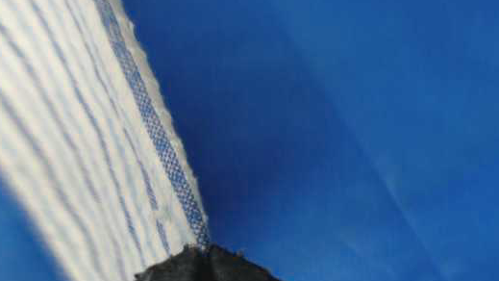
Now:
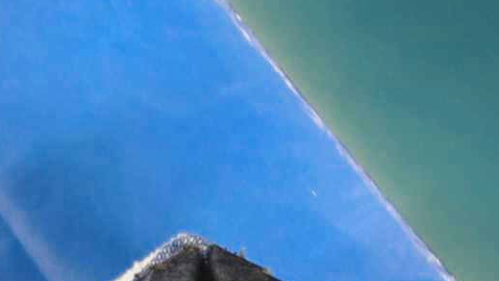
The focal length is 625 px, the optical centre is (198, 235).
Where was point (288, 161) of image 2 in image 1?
out of view
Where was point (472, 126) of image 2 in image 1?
out of view
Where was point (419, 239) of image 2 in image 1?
out of view
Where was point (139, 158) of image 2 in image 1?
out of view
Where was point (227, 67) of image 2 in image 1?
out of view
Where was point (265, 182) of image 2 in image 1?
out of view
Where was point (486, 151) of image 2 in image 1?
out of view
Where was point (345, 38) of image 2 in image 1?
out of view
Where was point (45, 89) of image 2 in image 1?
out of view
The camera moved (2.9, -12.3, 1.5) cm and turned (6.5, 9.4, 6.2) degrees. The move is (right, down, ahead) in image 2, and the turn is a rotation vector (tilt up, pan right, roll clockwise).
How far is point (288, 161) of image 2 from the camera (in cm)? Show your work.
Same point in image 1: out of view, so can't triangulate
Depth by eye ≈ 35.0 cm
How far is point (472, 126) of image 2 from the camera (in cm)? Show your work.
Same point in image 1: out of view, so can't triangulate
Depth by eye ≈ 33.9 cm
